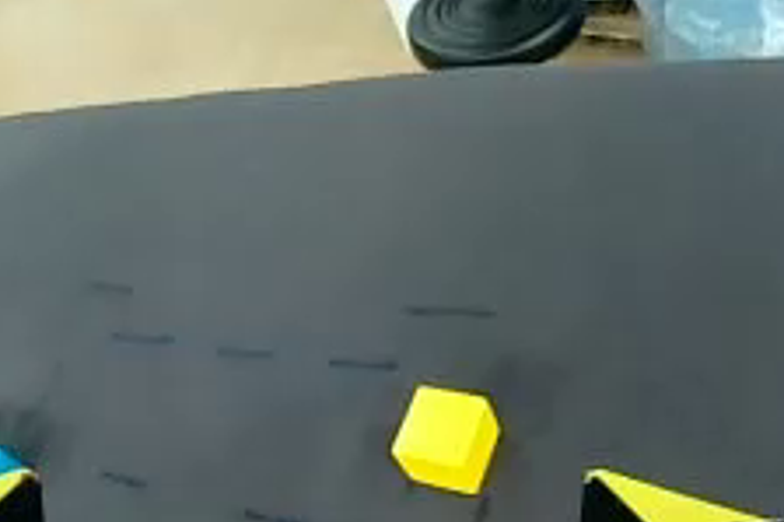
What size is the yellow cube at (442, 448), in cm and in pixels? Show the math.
Actual size ≈ 3.9 cm
Opposite edges: (429, 485), (463, 393)
Size in the image = √((463 − 429)² + (485 − 393)²) = 98 px
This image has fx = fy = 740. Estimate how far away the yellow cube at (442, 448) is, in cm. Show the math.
Depth = focal length × actual size ÷ size in the image = 740 × 3.9 ÷ 98 = 29.4 cm
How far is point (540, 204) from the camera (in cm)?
36.8
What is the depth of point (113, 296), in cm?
45.3
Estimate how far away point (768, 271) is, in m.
0.289
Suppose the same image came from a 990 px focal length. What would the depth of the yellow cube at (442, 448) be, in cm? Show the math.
Depth = focal length × actual size ÷ size in the image = 990 × 3.9 ÷ 98 = 39.4 cm
